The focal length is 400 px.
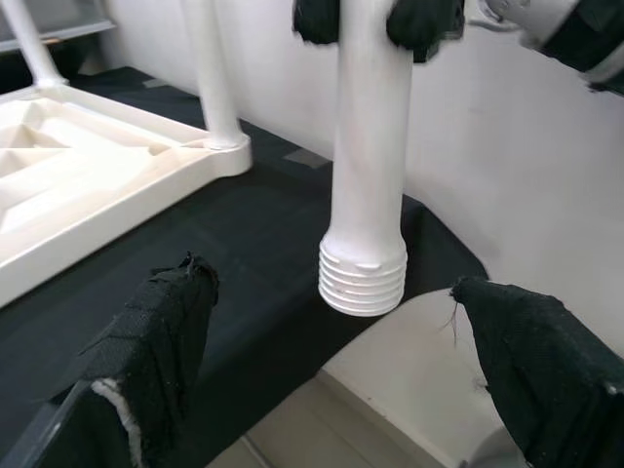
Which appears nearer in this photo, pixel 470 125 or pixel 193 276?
pixel 193 276

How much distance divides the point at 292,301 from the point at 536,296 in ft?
0.968

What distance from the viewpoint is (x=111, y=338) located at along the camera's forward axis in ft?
0.214

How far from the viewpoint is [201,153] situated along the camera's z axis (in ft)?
1.728

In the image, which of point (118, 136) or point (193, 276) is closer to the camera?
point (193, 276)

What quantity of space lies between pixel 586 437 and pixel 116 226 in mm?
471

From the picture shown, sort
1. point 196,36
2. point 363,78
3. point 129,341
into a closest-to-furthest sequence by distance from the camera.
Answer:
point 129,341, point 363,78, point 196,36

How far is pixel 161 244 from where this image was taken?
44.2cm

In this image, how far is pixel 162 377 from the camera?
0.233ft

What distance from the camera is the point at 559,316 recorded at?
7.3 centimetres

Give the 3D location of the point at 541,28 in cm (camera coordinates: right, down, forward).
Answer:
(12.9, -11.6, 22.1)

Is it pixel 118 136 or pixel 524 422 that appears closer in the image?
pixel 524 422

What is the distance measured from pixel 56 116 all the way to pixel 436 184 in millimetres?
706

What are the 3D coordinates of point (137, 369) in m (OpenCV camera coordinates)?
(-0.028, 0.022, 0.064)

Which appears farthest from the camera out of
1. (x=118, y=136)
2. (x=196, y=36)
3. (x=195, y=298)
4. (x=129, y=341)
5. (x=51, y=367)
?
(x=118, y=136)

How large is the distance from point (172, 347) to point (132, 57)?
106.7cm

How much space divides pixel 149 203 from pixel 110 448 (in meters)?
0.444

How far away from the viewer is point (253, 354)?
32.6cm

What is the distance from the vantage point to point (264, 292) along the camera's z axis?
1.233ft

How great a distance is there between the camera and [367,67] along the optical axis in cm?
23.1

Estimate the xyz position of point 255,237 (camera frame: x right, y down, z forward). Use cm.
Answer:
(-6.5, 0.3, 44.9)

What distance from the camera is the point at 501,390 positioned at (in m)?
0.084

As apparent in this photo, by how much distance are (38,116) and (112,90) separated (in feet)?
0.640
